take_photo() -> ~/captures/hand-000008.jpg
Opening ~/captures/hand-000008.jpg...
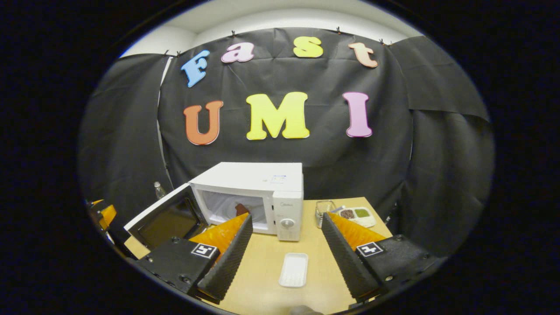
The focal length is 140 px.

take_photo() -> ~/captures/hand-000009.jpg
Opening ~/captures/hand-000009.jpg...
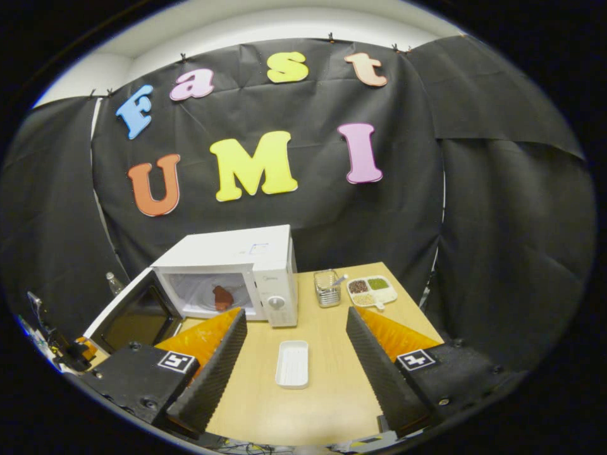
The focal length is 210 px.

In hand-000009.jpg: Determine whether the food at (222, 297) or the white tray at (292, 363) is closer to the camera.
The white tray.

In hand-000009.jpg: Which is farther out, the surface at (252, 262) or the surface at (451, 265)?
The surface at (451, 265).

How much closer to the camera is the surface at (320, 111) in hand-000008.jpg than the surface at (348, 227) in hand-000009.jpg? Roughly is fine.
179 millimetres.

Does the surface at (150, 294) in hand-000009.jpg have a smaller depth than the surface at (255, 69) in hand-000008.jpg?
Yes.

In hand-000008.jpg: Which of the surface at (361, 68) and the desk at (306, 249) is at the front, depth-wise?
The desk at (306, 249).

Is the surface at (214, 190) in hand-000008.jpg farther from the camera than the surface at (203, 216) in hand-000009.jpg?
No.

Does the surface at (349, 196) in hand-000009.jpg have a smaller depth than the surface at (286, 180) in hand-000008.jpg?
No.

